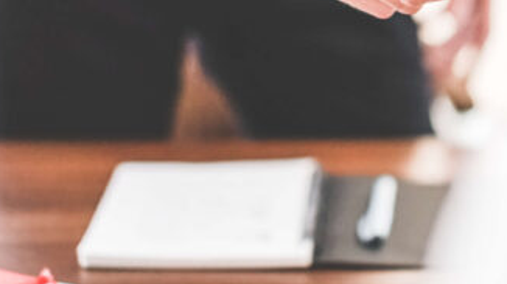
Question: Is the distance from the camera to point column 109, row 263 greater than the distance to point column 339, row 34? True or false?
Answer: false

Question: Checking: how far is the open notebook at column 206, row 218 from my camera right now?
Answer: Looks like 983 millimeters.

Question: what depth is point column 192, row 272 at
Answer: It's about 916 millimeters away.

